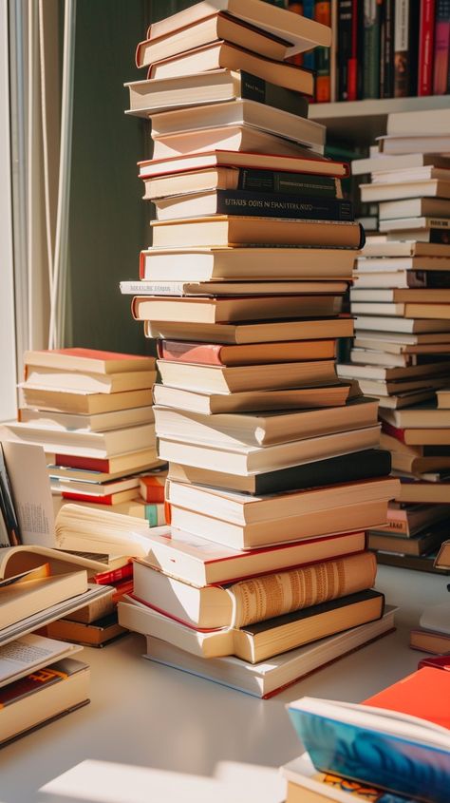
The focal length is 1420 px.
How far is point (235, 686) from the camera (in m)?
1.288
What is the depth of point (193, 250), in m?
1.345
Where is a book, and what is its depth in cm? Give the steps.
Pixel: (258, 632)
Edges: (123, 626), (382, 615)
Apparent span = √((382 - 123)² + (626 - 615)²) = 259 px
True span ≈ 24.0 cm
Depth = focal length · true span / apparent span = 1420 · 24.0 / 259 = 131.6 cm
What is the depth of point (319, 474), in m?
1.364
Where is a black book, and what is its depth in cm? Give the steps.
Pixel: (296, 473)
Edges: (169, 477), (389, 466)
Apparent span = √((389 - 169)² + (477 - 466)²) = 220 px
True span ≈ 21.4 cm
Depth = focal length · true span / apparent span = 1420 · 21.4 / 220 = 138.1 cm
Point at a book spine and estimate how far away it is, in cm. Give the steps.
Pixel: (299, 588)
Edges: (233, 607), (375, 565)
Apparent span = √((375 - 233)² + (607 - 565)²) = 148 px
True span ≈ 14.0 cm
Depth = focal length · true span / apparent span = 1420 · 14.0 / 148 = 134.3 cm
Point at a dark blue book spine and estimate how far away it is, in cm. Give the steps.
Pixel: (283, 206)
Edges: (217, 200), (352, 211)
Apparent span = √((352 - 217)² + (211 - 200)²) = 135 px
True span ≈ 13.0 cm
Depth = focal length · true span / apparent span = 1420 · 13.0 / 135 = 136.7 cm
